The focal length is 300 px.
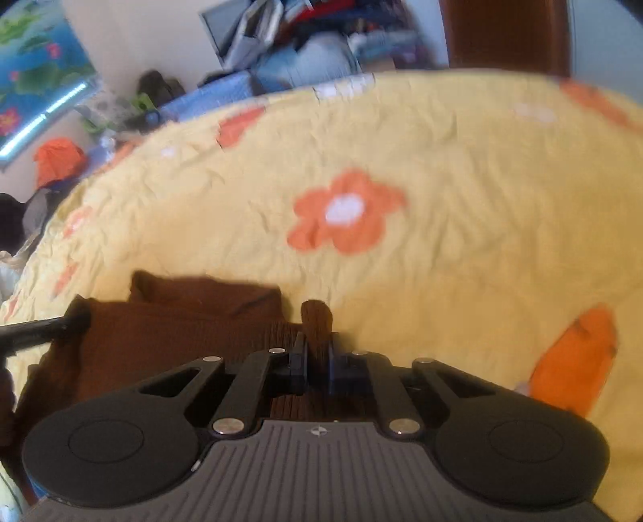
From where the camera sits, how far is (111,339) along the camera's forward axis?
182mm

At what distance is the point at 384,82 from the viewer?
0.39 m

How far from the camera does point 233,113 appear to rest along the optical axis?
1.671 ft

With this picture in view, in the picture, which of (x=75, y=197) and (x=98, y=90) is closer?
(x=75, y=197)

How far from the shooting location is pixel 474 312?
0.498ft

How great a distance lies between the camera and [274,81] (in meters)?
0.79

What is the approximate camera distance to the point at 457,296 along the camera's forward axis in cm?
16.1

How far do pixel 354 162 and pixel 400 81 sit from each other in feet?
0.79

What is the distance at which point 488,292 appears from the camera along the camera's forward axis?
156 mm

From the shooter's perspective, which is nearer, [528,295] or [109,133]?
[528,295]

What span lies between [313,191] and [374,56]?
66.85 inches

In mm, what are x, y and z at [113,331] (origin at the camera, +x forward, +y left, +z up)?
(186, 158, -47)

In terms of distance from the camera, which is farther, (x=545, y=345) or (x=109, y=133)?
(x=109, y=133)

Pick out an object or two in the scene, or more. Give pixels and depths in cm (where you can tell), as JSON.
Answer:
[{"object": "orange bag", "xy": [56, 160]}, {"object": "garment", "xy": [168, 333], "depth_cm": 17.0}, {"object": "bedspread", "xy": [442, 160], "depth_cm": 23.9}]

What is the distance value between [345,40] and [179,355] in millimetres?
1872

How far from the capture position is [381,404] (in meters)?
0.06

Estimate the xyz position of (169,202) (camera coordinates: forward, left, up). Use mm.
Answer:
(346, 193, 88)

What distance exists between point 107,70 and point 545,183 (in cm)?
304.2
